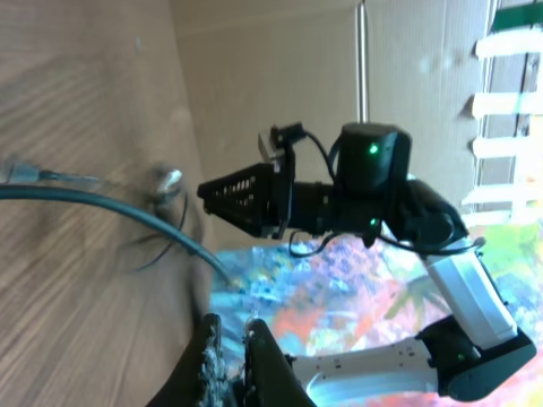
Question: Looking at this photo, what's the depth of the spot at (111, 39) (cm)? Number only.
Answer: 43.0

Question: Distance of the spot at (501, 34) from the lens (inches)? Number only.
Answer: 35.9

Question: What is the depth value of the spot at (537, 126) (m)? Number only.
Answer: 1.002

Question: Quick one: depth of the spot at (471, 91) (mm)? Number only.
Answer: 952

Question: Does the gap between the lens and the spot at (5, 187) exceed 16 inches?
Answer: no

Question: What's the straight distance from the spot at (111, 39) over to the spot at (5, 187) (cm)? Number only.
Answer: 28.8

